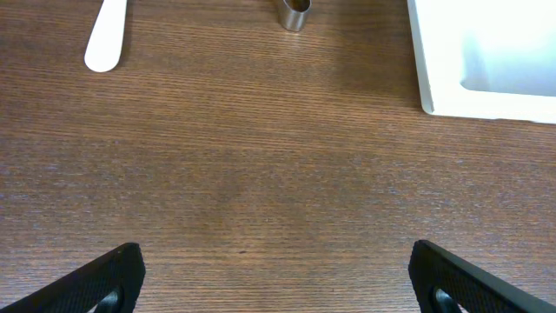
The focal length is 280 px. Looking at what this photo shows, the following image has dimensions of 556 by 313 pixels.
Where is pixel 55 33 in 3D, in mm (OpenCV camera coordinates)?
(-157, -87, 196)

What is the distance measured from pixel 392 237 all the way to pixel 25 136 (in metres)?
0.237

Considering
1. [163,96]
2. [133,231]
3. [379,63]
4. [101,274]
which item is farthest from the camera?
[379,63]

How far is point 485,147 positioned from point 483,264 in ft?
0.264

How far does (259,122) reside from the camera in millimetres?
190

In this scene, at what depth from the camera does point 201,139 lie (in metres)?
0.183

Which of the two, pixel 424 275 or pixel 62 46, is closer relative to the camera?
pixel 424 275

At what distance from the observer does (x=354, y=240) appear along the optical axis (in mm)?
173

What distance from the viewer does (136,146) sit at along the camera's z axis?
17.8cm

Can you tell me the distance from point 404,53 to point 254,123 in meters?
0.130

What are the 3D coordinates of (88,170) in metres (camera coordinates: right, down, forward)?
(-0.117, 0.008, 0.172)

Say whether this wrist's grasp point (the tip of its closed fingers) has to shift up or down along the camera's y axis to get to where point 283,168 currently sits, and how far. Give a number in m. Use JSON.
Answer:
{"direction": "up", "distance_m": 0.027}

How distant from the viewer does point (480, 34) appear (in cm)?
22.4

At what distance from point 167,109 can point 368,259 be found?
0.525ft

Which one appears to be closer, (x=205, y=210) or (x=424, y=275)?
(x=424, y=275)

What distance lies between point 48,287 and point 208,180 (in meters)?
0.113

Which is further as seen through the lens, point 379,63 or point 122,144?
point 379,63

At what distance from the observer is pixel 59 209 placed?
164 mm

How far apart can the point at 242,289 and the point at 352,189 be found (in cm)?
9.0

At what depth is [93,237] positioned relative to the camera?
6.34 inches

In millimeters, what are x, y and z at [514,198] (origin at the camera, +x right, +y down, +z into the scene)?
(160, 28, 190)

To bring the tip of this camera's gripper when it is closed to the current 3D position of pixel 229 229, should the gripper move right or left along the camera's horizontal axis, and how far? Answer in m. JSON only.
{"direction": "left", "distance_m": 0.028}

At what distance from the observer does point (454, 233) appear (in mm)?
179

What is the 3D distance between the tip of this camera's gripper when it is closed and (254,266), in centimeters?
7.6

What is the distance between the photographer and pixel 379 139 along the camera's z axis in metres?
0.194

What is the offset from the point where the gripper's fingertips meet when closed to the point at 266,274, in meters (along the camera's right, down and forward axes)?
(-0.006, 0.034, 0.068)

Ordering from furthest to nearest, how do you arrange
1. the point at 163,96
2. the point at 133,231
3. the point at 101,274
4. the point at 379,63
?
the point at 379,63, the point at 163,96, the point at 133,231, the point at 101,274
